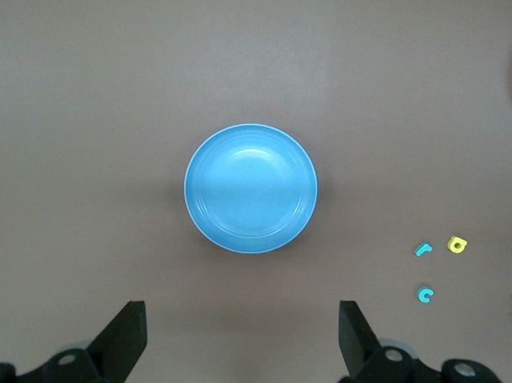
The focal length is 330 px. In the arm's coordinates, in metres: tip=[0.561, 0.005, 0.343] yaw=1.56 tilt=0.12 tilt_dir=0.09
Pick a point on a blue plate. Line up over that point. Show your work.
Blue plate: at (250, 190)
Spot straight below the gripper: (254, 178)
Error right in the picture ≈ -0.006 m
Error up in the picture ≈ -0.019 m
Picture right, in the arm's axes = (cos(yaw), sin(yaw)) = (cos(1.56), sin(1.56)) = (0.011, 1.000)
Picture up, in the arm's axes = (-sin(yaw), cos(yaw)) = (-1.000, 0.011)
Move = error right · picture right + error up · picture up = -0.006 · (0.011, 1.000) + (-0.019) · (-1.000, 0.011) = (0.019, -0.006) m
New position = tip + move = (0.561, 0.005) + (0.019, -0.006) = (0.580, -0.001) m
Length of the move = √(0.019² + (-0.006)²) = 0.01992 m
Lined up already (within 0.02 m)? 0.01992 < 0.02, so yes
